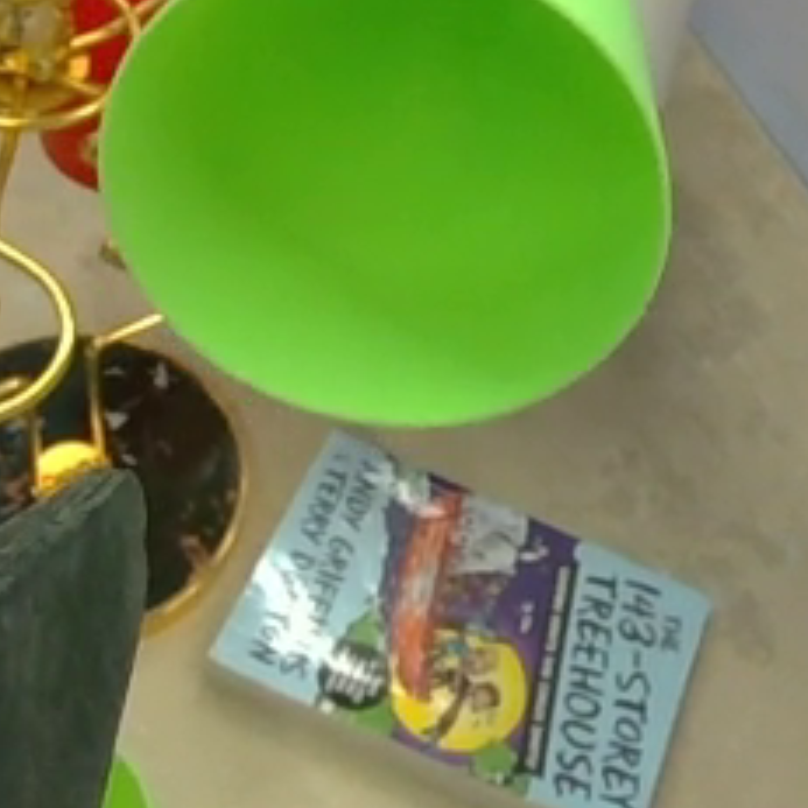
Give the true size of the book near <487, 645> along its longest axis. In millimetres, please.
198
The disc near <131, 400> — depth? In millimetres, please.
646
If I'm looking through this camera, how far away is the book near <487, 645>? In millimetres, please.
615
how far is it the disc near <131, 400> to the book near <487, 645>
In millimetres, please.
202
